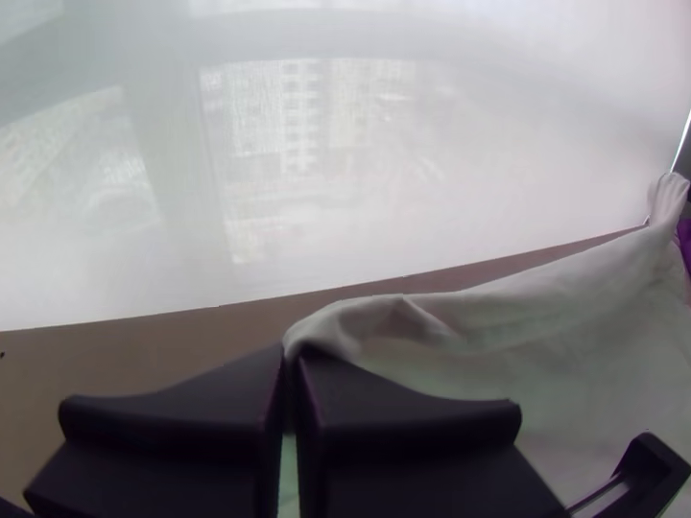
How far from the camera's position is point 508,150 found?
0.421 metres

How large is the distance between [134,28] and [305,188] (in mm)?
262

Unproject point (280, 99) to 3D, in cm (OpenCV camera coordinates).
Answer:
(-6.1, -16.6, 31.0)

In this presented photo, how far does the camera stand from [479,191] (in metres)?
0.450

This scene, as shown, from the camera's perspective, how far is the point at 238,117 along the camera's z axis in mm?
307

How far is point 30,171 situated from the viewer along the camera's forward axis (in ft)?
0.794

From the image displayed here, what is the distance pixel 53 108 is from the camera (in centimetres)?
22.2

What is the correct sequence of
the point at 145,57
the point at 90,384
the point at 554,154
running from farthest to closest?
the point at 554,154 > the point at 145,57 > the point at 90,384

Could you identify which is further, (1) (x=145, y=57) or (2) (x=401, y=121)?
(2) (x=401, y=121)

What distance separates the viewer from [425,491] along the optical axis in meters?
0.035

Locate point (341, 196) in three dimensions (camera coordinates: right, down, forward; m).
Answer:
(-0.004, -0.074, 0.389)

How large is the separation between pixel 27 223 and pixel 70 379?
25.5 cm

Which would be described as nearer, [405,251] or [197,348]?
[197,348]

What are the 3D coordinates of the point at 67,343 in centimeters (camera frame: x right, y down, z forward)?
(-21.6, 6.8, 18.7)

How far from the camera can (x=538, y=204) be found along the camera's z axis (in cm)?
51.1

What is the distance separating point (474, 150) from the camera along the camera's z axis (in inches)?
15.99

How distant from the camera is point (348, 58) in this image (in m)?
0.304

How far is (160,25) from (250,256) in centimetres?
29.4

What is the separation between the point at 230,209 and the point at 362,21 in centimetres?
25.8

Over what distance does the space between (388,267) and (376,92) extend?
0.252m

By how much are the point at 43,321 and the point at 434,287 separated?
1.848 ft

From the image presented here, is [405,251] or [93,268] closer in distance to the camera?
[93,268]

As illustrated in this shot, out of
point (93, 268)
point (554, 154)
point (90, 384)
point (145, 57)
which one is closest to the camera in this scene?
point (90, 384)
